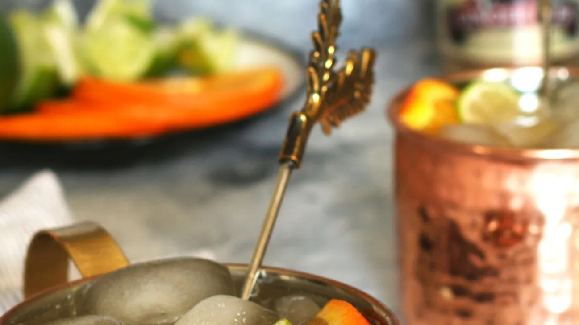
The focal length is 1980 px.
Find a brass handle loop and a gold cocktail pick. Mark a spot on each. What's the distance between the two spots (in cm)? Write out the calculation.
Brass handle loop: pixel (67, 249), depth ≈ 49.2 cm
Gold cocktail pick: pixel (316, 109), depth ≈ 48.9 cm
Offset across the image ≈ 7.1 cm
Depth offset = 49.2 - 48.9 = 0.3 cm
Straight-line distance = sqrt(offset across the image^2 + depth offset^2) = sqrt(7.1^2 + 0.3^2) = 7.1 cm
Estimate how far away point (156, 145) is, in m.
0.80
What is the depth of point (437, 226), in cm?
57.3
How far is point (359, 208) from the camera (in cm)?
74.2
